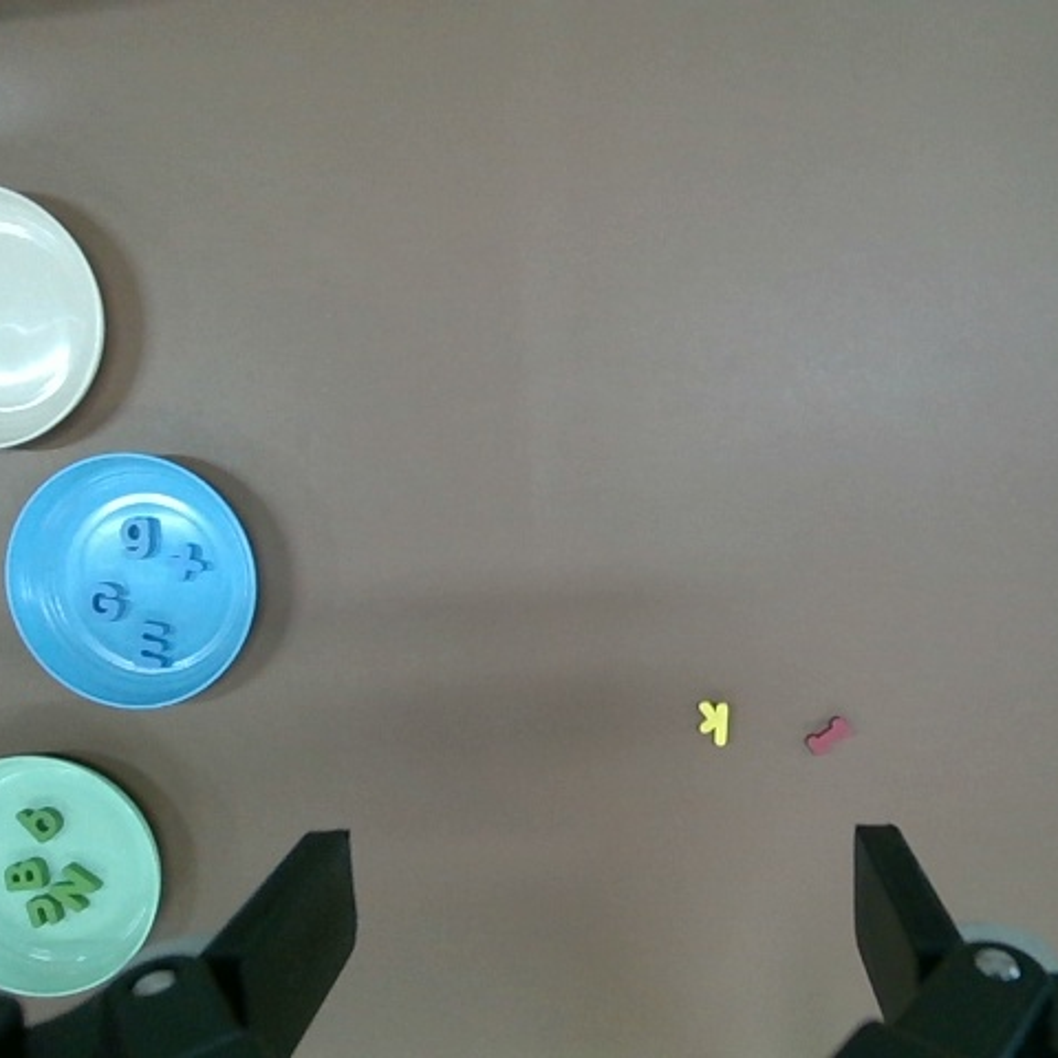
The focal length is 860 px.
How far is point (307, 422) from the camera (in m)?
0.654
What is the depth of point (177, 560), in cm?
66.4
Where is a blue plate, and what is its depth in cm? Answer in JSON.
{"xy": [133, 574], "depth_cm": 66.6}
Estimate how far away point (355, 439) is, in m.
0.653
